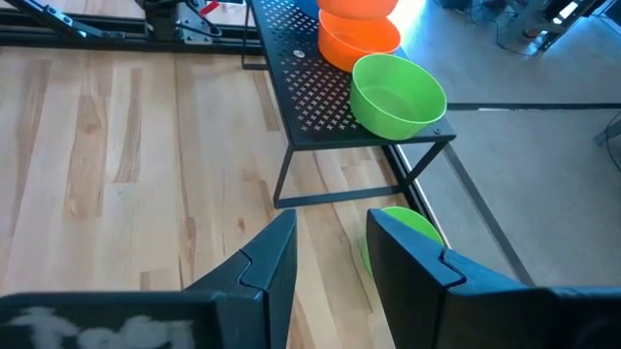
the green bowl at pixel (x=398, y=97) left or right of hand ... right
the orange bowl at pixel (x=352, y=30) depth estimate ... 0.46 meters
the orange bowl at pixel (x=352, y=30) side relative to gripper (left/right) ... right
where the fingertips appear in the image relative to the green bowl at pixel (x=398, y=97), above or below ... below
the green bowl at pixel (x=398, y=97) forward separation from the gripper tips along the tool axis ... 0.34 meters
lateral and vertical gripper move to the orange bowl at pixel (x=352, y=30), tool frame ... 0.05 meters to the right and 0.09 meters up
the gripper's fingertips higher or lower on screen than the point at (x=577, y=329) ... higher
